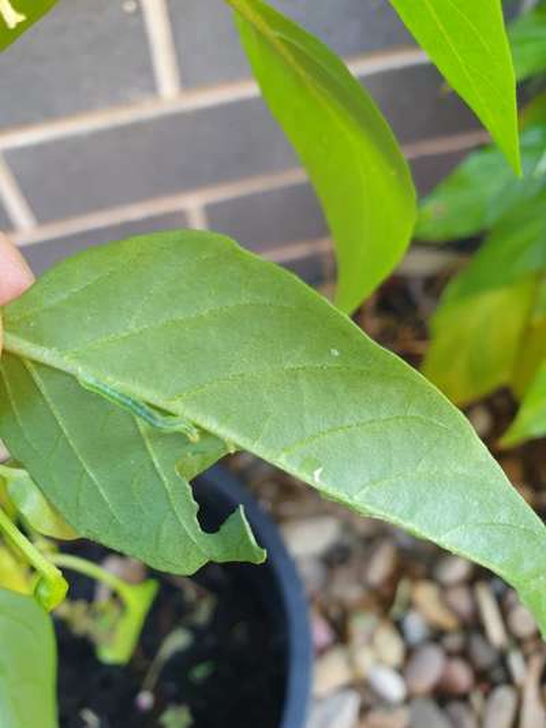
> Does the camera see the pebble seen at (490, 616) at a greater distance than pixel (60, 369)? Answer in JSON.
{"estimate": true}
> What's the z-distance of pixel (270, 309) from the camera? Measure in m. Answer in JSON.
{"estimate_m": 0.421}
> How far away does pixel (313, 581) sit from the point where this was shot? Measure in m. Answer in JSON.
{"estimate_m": 0.768}
